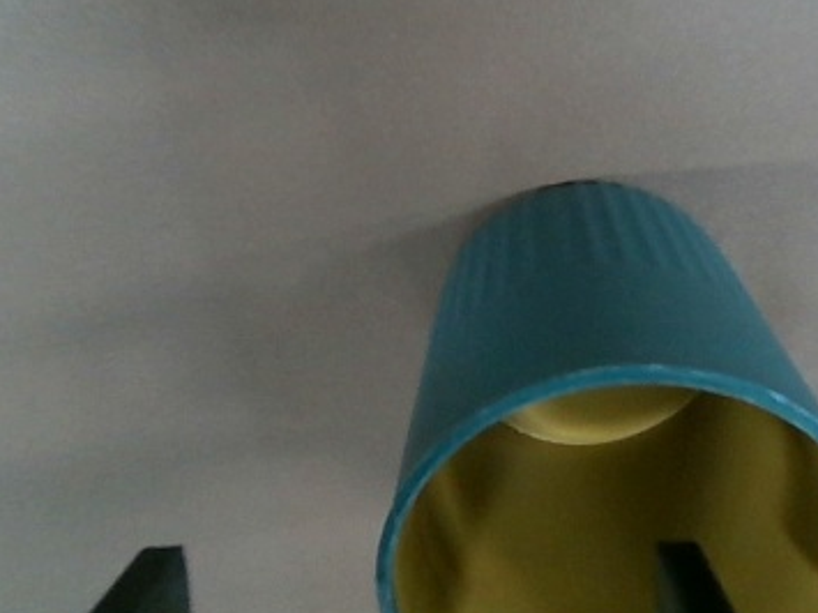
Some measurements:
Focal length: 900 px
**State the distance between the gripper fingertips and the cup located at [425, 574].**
Approximately 0.5 centimeters.

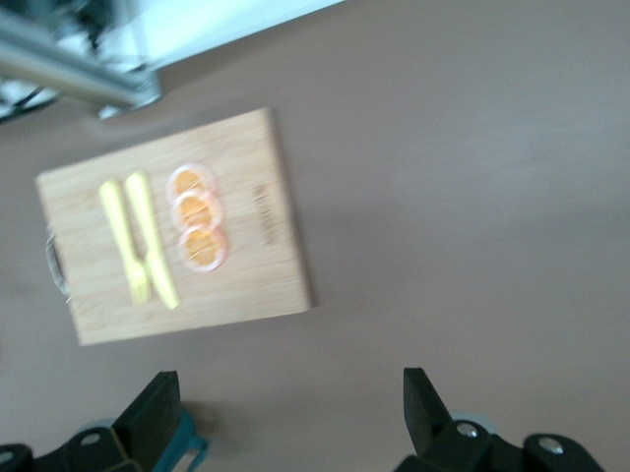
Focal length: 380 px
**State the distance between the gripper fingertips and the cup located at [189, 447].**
Approximately 41.5 centimeters.

